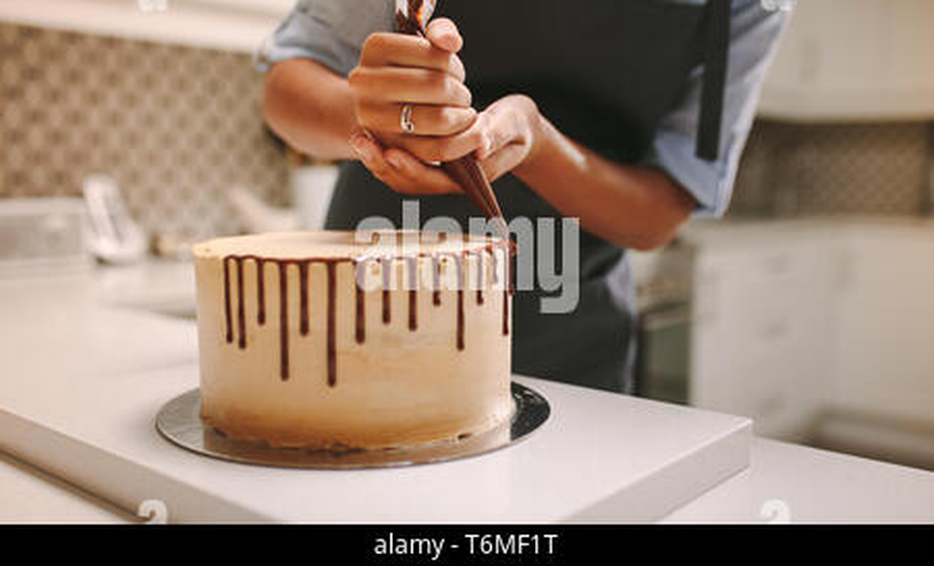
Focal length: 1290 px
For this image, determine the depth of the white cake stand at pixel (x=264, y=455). Roughly 81.6 cm.
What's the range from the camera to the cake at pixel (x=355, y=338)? I'd estimate 83.0 cm.
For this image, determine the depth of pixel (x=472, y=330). Close to 86.6 cm.
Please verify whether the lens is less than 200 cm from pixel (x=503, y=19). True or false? True
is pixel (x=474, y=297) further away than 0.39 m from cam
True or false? True
